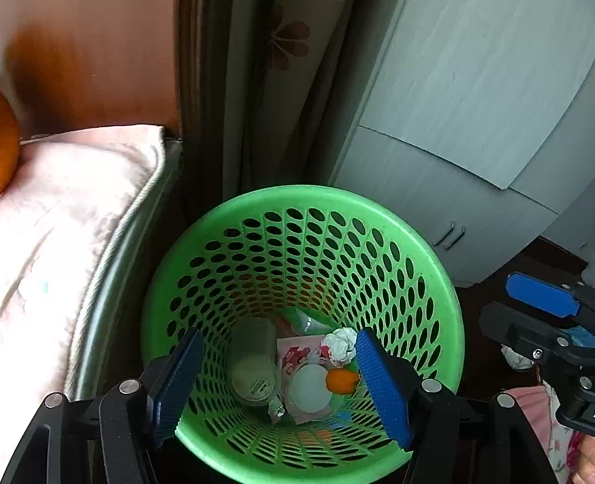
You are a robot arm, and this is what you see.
Depth estimate for the surface at [425, 76], please. [cm]
34.0
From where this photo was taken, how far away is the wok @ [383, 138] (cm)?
no wok visible
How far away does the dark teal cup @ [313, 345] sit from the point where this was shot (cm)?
not visible
Give a pixel on a crumpled white paper, and its distance along the optical axis in cm.
[340, 345], 36.2 centimetres
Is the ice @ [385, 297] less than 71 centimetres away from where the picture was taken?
ice not visible
